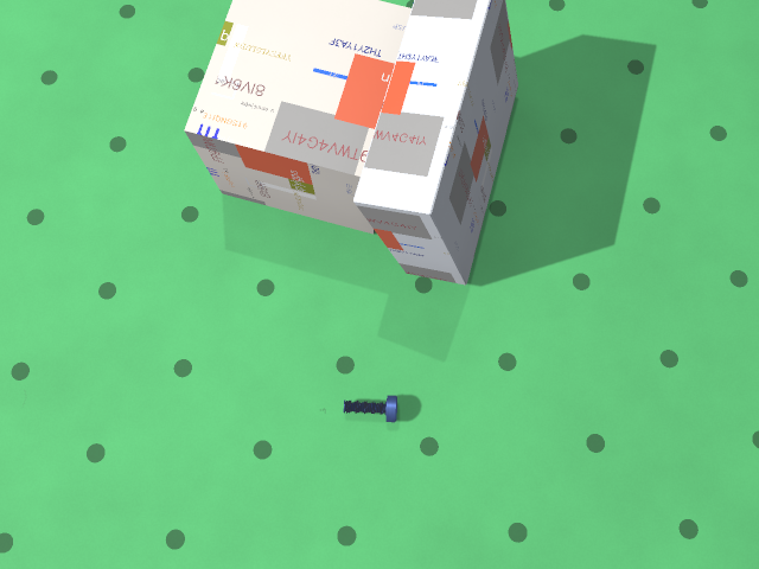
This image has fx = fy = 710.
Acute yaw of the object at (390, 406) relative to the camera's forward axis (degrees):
87
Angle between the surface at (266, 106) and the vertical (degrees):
90
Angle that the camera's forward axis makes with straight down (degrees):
13
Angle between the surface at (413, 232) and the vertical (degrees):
0
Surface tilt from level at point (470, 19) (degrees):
16
